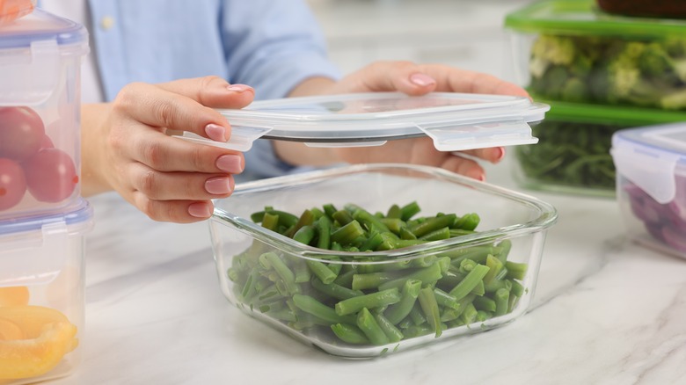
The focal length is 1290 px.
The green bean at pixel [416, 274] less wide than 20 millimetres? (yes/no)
Yes.
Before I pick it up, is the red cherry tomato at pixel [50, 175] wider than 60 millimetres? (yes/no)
No.
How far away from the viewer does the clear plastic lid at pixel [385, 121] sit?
The clear plastic lid at pixel [385, 121] has a depth from the camera of 739 millimetres.
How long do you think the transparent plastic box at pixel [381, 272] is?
A ruler laid along the transparent plastic box at pixel [381, 272] would read about 194 millimetres.
